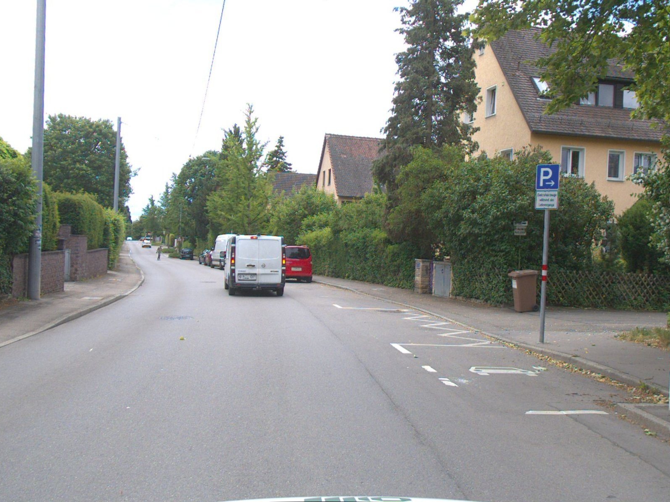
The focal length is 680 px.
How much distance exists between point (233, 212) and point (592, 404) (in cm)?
6311

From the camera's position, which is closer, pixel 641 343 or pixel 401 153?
pixel 641 343

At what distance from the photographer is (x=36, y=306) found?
16.8 m

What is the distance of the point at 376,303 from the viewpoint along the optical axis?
2104 cm

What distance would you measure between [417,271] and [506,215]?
7.28 metres

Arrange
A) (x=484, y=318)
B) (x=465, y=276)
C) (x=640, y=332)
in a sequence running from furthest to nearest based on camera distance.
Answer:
(x=465, y=276) > (x=484, y=318) > (x=640, y=332)

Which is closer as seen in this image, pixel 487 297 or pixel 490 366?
pixel 490 366

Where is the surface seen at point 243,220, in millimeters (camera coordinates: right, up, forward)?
(-9044, 2909, 66914)

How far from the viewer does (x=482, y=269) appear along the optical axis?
809 inches

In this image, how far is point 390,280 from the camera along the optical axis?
28328 mm

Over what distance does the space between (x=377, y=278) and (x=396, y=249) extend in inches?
123

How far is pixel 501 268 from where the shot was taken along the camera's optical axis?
766 inches

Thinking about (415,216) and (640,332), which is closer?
(640,332)

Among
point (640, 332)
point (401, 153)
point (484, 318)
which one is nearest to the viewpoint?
point (640, 332)

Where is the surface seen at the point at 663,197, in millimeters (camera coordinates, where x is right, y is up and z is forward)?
(6372, 983, 13221)

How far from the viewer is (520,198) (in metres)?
18.5

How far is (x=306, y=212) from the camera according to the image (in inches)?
1874

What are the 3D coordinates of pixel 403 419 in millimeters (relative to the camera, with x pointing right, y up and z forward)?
(660, -1553, 6546)

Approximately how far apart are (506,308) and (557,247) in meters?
2.37

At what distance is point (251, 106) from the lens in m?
70.4

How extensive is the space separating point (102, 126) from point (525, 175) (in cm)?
4577

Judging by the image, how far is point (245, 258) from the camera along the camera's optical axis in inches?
847

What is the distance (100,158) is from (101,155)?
2311 millimetres
